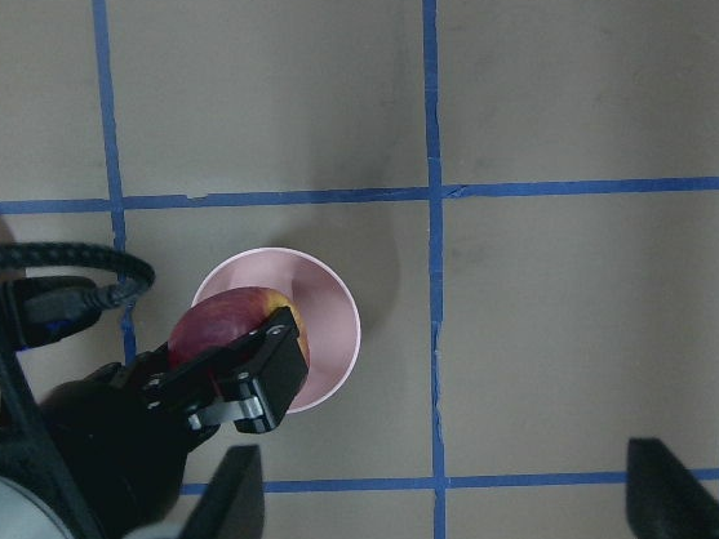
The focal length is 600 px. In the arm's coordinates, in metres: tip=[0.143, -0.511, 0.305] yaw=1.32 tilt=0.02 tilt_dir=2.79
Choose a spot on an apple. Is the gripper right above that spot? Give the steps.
Apple: pixel (217, 321)
Spot straight below the gripper: (414, 282)
Offset right in the picture ≈ -0.109 m
Offset up in the picture ≈ 0.004 m
Picture right, in the arm's axes = (cos(yaw), sin(yaw)) = (cos(1.32), sin(1.32)) = (0.248, 0.969)
Picture up, in the arm's axes = (-sin(yaw), cos(yaw)) = (-0.969, 0.248)
Move = offset right * picture right + offset up * picture up = -0.109 * (0.248, 0.969) + 0.004 * (-0.969, 0.248) = (-0.031, -0.105) m
Goal = tip + move = (0.143, -0.511) + (-0.031, -0.105) = (0.112, -0.616) m
Length of the move = sqrt((-0.031)^2 + (-0.105)^2) = 0.109 m
Lined up (within 0.02 m)? 0.109 >= 0.02, so no
